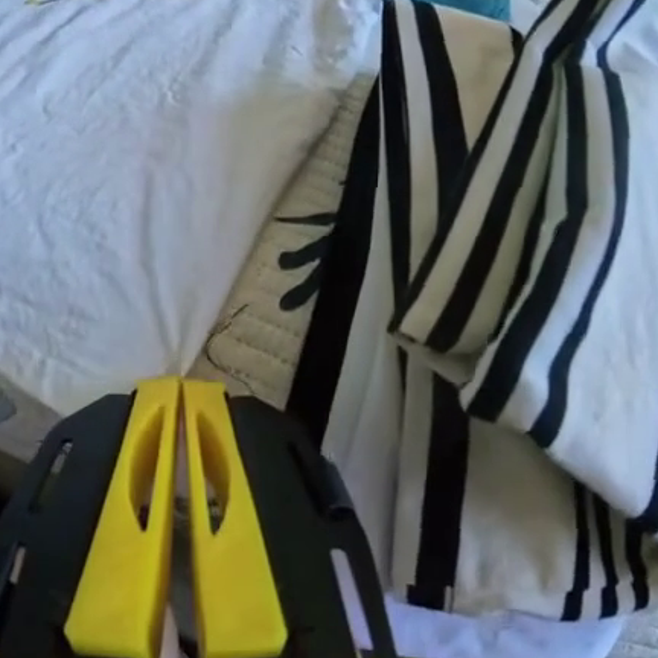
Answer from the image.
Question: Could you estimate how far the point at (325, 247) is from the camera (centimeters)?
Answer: 25.0 centimeters.

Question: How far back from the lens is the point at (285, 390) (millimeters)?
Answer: 210 millimeters.

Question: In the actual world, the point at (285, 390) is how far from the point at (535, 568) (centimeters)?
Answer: 13.6 centimeters.

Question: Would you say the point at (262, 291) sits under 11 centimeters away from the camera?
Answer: No.

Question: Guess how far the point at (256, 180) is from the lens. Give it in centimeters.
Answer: 26.0 centimeters.

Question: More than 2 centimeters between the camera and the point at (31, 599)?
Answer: Yes.

